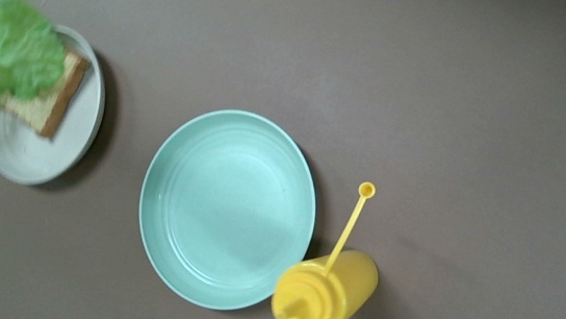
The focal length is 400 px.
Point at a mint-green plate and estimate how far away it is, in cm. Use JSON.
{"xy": [228, 203], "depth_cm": 42.3}
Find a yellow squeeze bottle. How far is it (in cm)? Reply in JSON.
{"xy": [319, 292], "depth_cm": 23.6}
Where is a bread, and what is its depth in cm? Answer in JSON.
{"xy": [43, 113], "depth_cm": 49.5}
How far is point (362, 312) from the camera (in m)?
0.37
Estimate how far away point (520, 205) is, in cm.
34.0
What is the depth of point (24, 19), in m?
0.47
